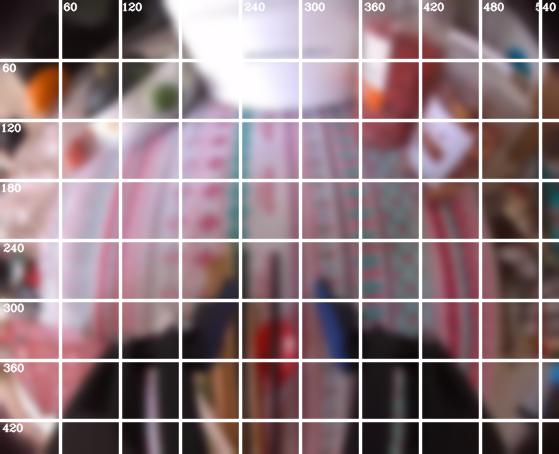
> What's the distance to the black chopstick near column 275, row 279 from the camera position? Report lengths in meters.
0.141m
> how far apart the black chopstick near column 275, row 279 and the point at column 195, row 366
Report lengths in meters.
0.086m
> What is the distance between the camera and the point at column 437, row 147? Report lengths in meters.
0.096m
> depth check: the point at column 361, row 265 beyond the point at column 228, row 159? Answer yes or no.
No
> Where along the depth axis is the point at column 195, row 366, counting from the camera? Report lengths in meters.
0.061m
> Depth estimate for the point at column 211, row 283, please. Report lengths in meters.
0.144m
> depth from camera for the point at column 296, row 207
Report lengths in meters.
0.157m
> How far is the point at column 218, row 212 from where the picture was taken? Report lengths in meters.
0.165m
